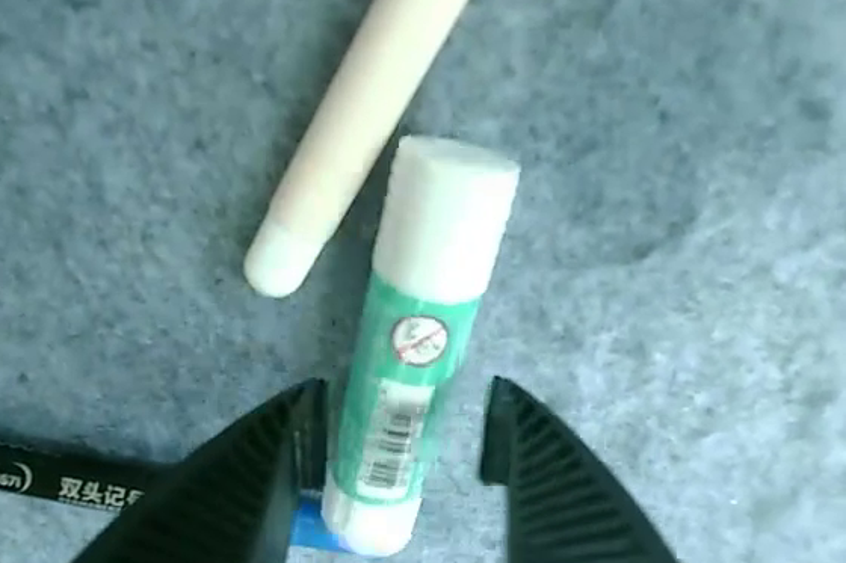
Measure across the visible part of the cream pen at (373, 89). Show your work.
Actual size ~ 1.2 cm
Opposite edges: (337, 69), (405, 108)
Size in pixels = sqrt((405 - 337)**2 + (108 - 69)**2) = 78 px
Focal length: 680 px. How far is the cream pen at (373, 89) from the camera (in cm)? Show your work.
Depth = focal length * actual size / size in pixels = 680 * 1.2 / 78 = 10.5 cm
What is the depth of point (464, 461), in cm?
14.6
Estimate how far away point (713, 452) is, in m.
0.140
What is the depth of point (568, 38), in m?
0.107
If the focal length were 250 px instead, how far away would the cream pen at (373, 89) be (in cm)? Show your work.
Depth = focal length * actual size / size in pixels = 250 * 1.2 / 78 = 3.8 cm
